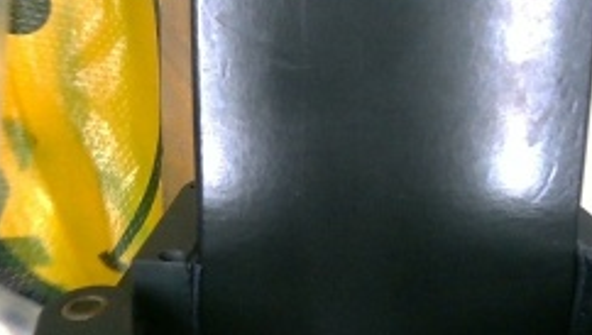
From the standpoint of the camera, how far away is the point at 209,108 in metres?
0.070

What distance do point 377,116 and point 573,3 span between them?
0.028 metres

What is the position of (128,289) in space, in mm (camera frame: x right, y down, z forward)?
(-23, 17, 73)

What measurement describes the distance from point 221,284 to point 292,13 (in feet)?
0.122

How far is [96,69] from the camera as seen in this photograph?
11.1 cm

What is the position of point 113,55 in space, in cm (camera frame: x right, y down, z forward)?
(-3.8, -2.3, 11.3)

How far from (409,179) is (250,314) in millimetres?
29

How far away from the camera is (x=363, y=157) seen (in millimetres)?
70

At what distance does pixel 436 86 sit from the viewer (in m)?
0.068

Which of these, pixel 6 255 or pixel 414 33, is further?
pixel 6 255

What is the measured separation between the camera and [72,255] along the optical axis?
0.352 feet

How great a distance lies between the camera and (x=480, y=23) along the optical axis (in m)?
0.066

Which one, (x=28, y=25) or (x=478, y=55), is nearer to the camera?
(x=478, y=55)

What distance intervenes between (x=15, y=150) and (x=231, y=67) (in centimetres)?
5.8

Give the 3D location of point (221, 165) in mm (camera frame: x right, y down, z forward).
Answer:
(-10, 0, 71)

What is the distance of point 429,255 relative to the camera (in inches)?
2.80

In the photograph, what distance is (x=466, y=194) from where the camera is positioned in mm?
70

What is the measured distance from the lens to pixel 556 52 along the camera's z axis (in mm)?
66

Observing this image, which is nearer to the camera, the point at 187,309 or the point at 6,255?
the point at 187,309

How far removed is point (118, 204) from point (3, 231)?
0.022 meters
